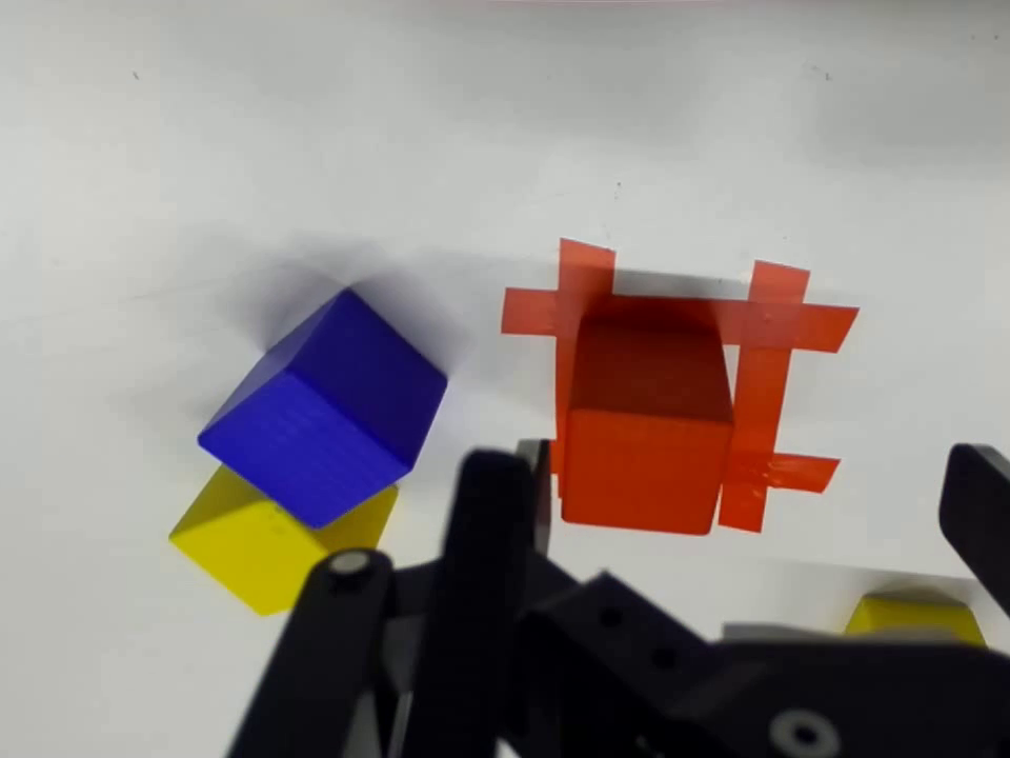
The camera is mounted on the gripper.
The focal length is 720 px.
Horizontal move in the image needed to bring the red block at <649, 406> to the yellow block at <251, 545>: left.
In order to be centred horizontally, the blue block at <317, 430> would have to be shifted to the right.
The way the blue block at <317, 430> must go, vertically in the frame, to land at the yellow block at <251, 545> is down.
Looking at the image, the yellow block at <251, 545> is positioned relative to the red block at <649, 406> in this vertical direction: down.
